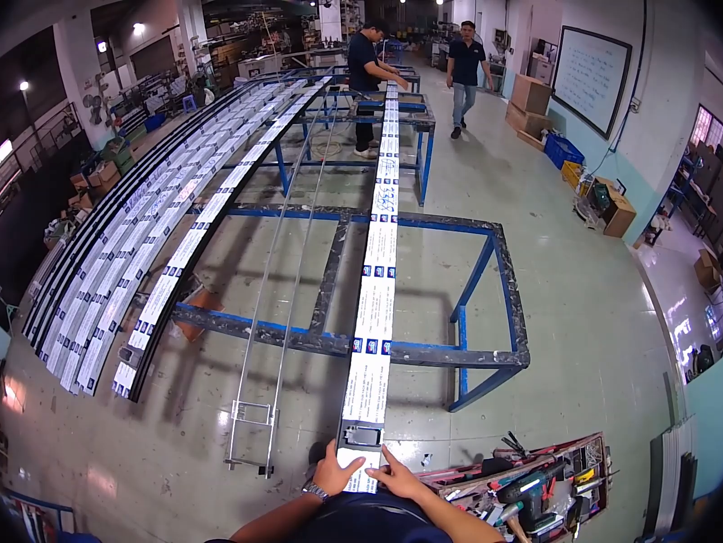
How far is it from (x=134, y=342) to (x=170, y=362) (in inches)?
40.05

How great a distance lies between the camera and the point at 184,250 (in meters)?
0.926

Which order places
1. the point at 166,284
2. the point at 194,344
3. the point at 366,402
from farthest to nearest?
the point at 194,344
the point at 166,284
the point at 366,402

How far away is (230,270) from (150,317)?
118.9cm

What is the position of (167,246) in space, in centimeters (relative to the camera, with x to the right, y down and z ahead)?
(-173.4, -20.6, 203.4)

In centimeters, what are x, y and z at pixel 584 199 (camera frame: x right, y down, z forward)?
(247.1, -76.1, 224.0)

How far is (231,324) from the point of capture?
801 mm

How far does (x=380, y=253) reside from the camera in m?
0.900

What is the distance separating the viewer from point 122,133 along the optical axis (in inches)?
99.28

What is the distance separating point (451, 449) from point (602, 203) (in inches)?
104.31

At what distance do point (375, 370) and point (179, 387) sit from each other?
1461 millimetres

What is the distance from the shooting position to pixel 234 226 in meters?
2.127

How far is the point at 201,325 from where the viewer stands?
2.647ft

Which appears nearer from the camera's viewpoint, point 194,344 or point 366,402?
point 366,402

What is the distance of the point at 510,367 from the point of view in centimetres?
72.0

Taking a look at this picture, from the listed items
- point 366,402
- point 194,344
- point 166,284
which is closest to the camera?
point 366,402

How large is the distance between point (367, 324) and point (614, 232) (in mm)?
3035

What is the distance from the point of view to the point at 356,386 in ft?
2.088

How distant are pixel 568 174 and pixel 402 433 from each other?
3417mm

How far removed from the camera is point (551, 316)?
63.66 inches

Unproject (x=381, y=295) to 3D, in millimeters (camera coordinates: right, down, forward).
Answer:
(58, 69, 805)

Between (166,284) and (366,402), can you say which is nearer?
(366,402)
